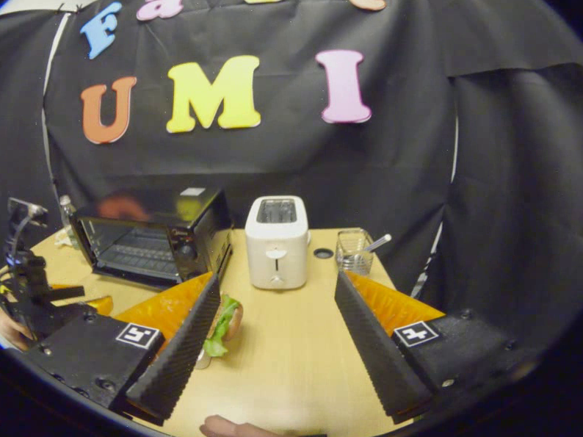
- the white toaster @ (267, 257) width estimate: 0.119 m.
